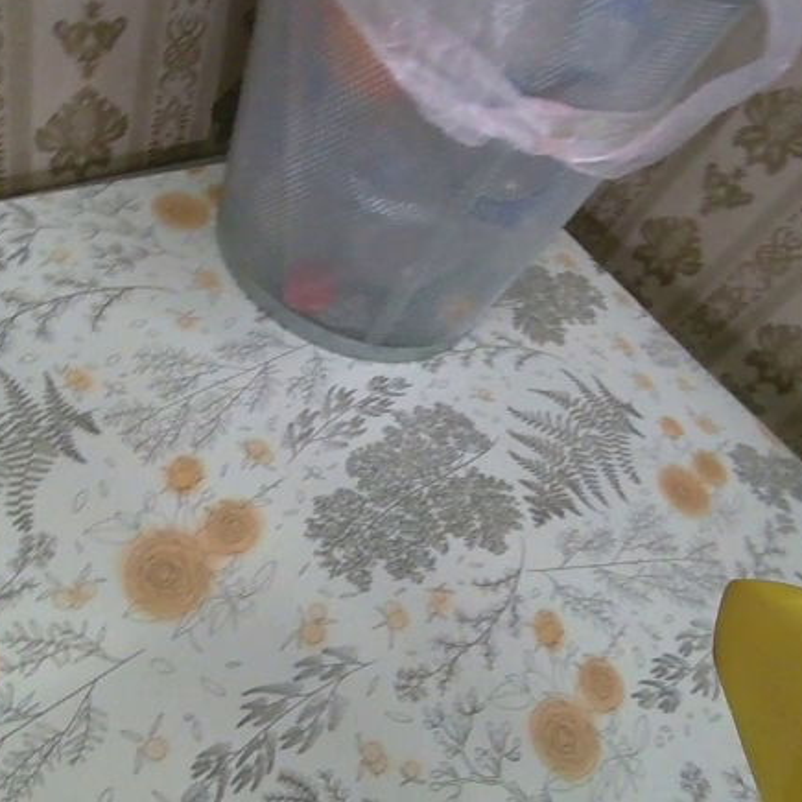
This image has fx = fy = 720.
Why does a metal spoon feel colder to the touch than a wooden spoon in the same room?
Metal conducts heat away from the hand more quickly than wood does.
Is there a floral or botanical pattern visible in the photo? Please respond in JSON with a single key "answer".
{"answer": "yes"}
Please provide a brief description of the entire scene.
A grey mesh bin lined with a thin, translucent plastic bag stands on a white surface printed with grey foliage and orange flowers. Patterned wallpaper in beige and brown tones covers the walls behind it. Part of a yellow object is visible at the lower right edge.
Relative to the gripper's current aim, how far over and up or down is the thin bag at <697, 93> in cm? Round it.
16 right; 4 up
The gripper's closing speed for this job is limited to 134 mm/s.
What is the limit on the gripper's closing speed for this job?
134 mm/s
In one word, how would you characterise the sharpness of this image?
Soft
